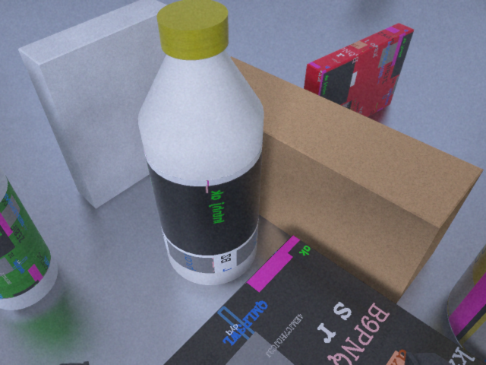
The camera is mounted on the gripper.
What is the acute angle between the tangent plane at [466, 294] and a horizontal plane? about 90°
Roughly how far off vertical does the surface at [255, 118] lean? about 30°
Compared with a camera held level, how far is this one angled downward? about 46°
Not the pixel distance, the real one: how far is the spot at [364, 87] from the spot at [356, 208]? about 0.161 m
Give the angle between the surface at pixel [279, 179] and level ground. about 90°
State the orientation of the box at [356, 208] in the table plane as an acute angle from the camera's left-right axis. about 42°
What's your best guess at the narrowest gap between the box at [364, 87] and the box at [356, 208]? about 0.032 m
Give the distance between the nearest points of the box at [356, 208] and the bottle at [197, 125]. about 0.012 m
